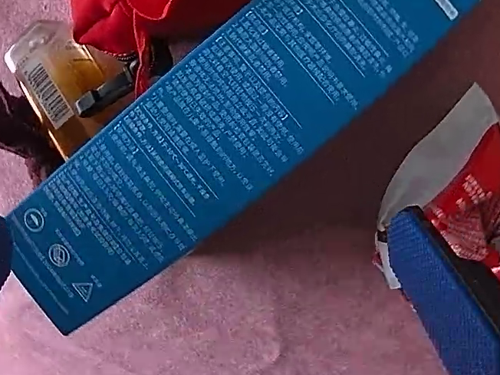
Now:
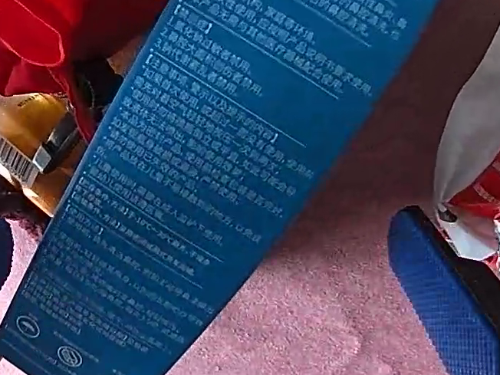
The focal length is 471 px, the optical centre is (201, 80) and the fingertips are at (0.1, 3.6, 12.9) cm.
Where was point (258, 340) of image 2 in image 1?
[192, 327]
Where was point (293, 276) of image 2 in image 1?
[242, 273]
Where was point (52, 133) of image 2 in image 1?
[102, 85]
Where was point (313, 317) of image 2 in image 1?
[247, 315]
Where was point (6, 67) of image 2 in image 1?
[91, 20]
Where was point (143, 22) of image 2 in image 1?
[204, 24]
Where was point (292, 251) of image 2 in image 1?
[246, 252]
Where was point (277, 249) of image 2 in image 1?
[242, 232]
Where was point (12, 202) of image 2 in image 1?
[30, 139]
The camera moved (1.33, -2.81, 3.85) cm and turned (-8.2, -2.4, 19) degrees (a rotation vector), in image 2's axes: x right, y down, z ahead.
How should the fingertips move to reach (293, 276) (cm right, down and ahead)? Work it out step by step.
Match in image 1: (242, 273)
Lens distortion: significant, but it mostly cancels in the depth
Corrected for the turn = (242, 273) rotated by (8.2, 2.4, -19) degrees = (307, 175)
Shift in y = 175 - 276 = -101 px
Pixels from centre = 175 - 80 = 95 px
Depth = (focal length * move down - pixels from centre * move ahead) / shift = (471 * (-2.81) - 95 * 3.85) / (-101) = (-1323.51 - 365.75) / (-101) = -1689.26 / (-101) = 16.7 cm
Right of the camera: about 3.5 cm
Down from the camera: about 7.5 cm
From the fingertips = (right, down, depth) - fingertips = (3.5, 7.5, 16.7) - (0.1, 3.6, 12.9) = (3.4, 3.9, 3.8) cm
Is that point where the fingertips would close? no
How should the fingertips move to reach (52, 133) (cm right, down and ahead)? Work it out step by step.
Match in image 1: (102, 85)
Lens distortion: small
Corrected for the turn = (102, 85) rotated by (8.2, 2.4, -19) degrees = (118, 47)
Shift in y = 47 - 133 = -86 px
Pixels from centre = 47 - 80 = -33 px
Depth = (focal length * move down - pixels from centre * move ahead) / shift = (471 * (-2.81) - (-33) * 3.85) / (-86) = (-1323.51 - (-127.05)) / (-86) = -1196.46 / (-86) = 13.9 cm
Right of the camera = (x - centre x) * depth / focal length = (52 - 201) * 13.9 / 471 = -4.4 cm
Down from the camera = (y - centre y) * depth / focal length = (133 - 80) * 13.9 / 471 = 1.6 cm
From the fingertips = (right, down, depth) - fingertips = (-4.4, 1.6, 13.9) - (0.1, 3.6, 12.9) = (-4.5, -2.0, 1.0) cm
Is that point where the fingertips would close? maybe
